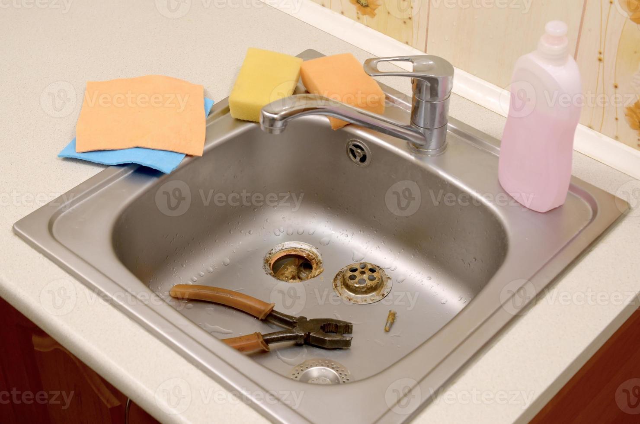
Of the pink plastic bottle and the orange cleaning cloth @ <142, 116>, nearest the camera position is the pink plastic bottle.
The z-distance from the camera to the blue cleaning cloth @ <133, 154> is 115.6cm.
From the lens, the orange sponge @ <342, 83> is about 121.2cm away.
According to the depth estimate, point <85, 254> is 105.9cm from the camera.
